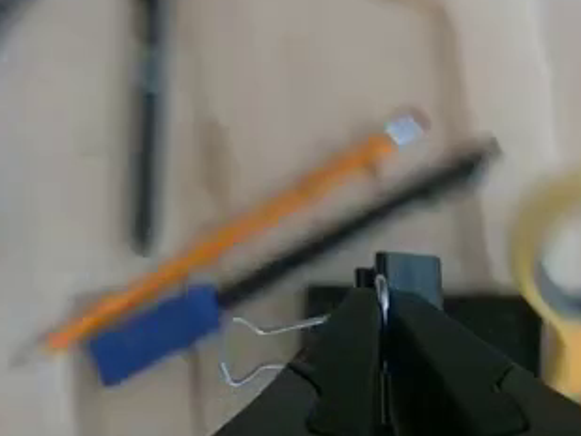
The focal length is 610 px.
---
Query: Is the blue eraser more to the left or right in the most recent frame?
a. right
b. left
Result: b
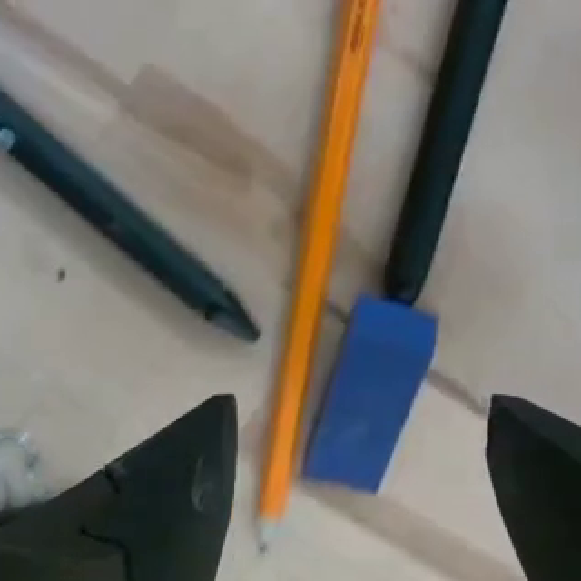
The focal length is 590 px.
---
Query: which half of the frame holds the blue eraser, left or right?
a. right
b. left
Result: a
